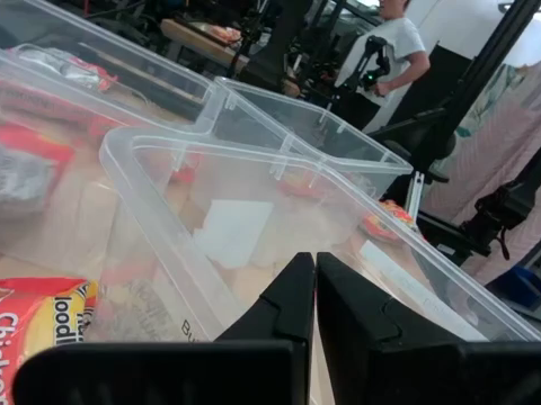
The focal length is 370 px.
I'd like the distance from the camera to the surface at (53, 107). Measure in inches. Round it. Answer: 9 inches.
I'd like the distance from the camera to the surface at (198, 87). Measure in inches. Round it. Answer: 16 inches.
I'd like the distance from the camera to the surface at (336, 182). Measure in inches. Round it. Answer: 13 inches.
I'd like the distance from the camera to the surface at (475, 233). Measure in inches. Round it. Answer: 33 inches.
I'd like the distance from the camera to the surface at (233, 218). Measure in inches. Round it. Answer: 11 inches.
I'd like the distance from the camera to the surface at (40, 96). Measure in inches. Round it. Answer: 8 inches.
